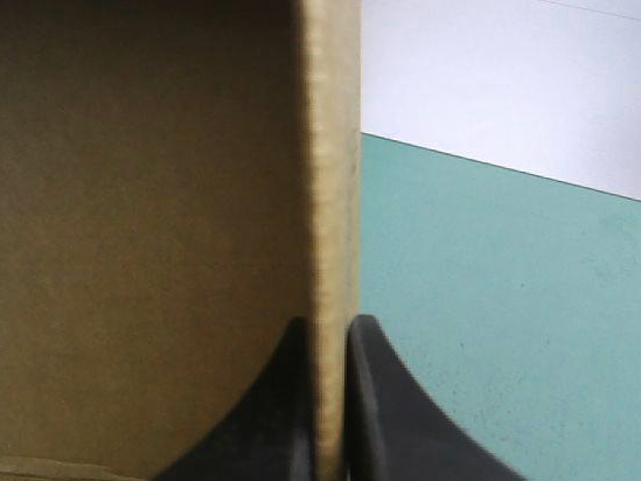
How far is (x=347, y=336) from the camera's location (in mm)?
108

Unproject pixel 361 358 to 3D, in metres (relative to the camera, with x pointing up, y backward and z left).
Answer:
(-0.020, -0.099, -0.007)

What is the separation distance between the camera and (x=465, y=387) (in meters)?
0.486

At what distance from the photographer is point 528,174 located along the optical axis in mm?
622

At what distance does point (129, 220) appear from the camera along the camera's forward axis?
183mm

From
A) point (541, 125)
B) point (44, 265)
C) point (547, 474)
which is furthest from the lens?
point (541, 125)

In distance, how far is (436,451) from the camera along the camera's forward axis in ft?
0.244

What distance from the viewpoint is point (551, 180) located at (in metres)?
0.620

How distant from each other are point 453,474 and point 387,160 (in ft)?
1.862

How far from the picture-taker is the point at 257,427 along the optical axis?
0.262 ft

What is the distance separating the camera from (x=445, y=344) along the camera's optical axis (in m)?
0.506

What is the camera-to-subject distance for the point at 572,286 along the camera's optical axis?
0.546 m

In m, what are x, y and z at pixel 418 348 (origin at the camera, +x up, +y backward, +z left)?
(-0.092, -0.502, -0.084)

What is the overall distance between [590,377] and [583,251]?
0.432 feet

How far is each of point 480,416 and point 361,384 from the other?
41.7cm

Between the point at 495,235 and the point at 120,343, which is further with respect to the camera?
the point at 495,235

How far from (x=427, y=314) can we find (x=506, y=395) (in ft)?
0.297

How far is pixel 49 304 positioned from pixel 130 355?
31mm

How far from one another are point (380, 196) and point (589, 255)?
0.693 ft

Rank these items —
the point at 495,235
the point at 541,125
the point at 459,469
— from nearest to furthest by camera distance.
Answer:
the point at 459,469
the point at 495,235
the point at 541,125

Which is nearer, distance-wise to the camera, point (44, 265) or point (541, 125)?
point (44, 265)

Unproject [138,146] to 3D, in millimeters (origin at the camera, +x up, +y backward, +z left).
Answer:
(29, -177, 56)
